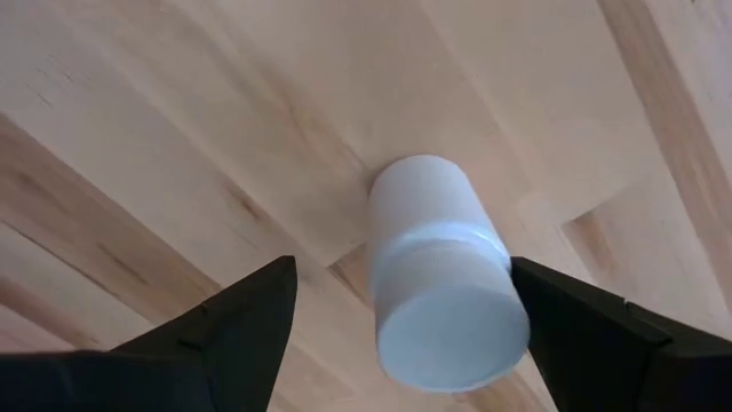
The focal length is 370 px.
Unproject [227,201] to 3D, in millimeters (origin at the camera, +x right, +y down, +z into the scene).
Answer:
(-56, -2, 144)

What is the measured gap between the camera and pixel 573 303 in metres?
0.076

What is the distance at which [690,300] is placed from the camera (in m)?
0.171

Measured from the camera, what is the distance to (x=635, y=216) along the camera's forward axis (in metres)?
0.149

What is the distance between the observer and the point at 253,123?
129 mm

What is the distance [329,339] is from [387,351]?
0.104m

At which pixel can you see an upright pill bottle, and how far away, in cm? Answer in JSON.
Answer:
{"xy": [440, 275], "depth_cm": 8.0}

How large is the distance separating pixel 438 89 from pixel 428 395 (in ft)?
0.537

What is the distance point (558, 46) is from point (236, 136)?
0.369ft

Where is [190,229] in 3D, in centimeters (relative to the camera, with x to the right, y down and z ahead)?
(-7.3, 0.9, 15.0)

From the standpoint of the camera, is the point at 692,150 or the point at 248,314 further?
the point at 692,150

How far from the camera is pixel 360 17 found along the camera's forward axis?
11.4cm

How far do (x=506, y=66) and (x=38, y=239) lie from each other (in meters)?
0.195

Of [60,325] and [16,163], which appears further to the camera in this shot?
[60,325]

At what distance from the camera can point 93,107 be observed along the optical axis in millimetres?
127

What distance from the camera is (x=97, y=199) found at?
0.472ft

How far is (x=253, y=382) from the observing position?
0.252 feet

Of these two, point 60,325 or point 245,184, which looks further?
point 60,325
